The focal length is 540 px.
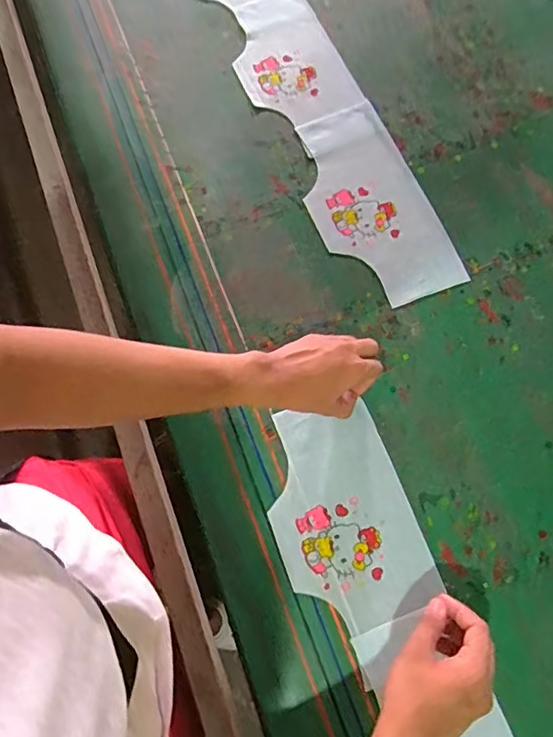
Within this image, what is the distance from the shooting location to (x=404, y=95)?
78.5 centimetres

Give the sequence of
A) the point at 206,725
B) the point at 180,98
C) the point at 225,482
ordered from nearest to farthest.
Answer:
the point at 206,725, the point at 225,482, the point at 180,98

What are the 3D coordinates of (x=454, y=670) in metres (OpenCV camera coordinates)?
(0.152, 0.259, 0.461)

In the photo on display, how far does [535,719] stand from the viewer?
549 millimetres

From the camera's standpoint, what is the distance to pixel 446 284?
27.62 inches

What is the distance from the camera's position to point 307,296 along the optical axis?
699 mm

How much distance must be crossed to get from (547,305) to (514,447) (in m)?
0.194

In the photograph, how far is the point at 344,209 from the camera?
0.732 m

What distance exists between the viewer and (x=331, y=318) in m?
0.691

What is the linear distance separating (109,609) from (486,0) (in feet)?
3.385

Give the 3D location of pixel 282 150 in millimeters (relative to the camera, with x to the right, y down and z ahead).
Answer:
(9, -310, 765)

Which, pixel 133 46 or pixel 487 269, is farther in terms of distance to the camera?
pixel 133 46

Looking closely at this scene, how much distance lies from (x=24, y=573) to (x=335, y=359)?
347mm

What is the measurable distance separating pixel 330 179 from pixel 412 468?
16.01 inches

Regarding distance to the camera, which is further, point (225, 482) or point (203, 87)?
point (203, 87)

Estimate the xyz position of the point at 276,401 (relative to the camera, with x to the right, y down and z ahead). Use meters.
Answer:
(0.000, 0.034, 0.563)

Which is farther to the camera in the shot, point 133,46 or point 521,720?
point 133,46

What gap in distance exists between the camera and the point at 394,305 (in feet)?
2.273

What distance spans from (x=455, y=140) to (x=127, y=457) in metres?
0.621

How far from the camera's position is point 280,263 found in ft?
2.337

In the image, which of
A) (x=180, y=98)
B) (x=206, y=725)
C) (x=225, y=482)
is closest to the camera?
(x=206, y=725)

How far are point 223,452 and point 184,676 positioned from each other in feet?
0.817

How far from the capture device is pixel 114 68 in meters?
0.817
